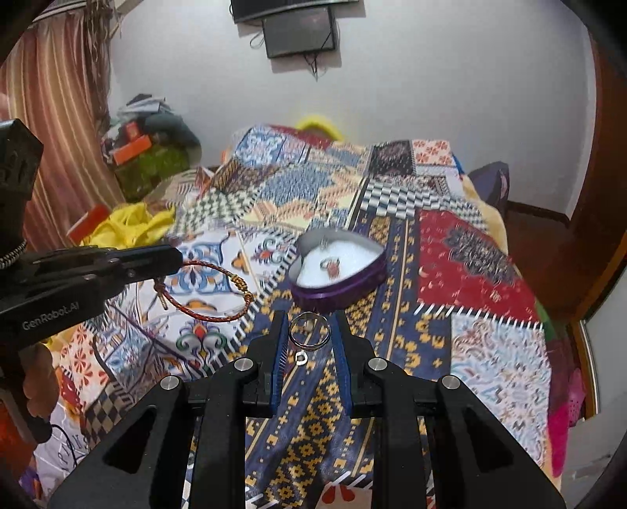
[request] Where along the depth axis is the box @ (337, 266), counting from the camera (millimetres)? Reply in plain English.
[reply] The box @ (337, 266) sits 241 millimetres from the camera.
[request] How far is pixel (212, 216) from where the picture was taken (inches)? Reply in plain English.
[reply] Looking through the camera, pixel (212, 216) is about 14.4 inches away.
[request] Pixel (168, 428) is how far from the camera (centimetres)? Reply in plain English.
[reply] Pixel (168, 428) has a depth from the camera of 4.5 centimetres.
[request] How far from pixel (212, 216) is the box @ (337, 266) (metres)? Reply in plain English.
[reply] In the real scene, the box @ (337, 266) and pixel (212, 216) are separated by 0.231 metres, point to point.
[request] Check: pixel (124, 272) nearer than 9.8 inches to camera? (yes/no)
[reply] yes
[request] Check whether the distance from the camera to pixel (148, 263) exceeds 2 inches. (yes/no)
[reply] yes
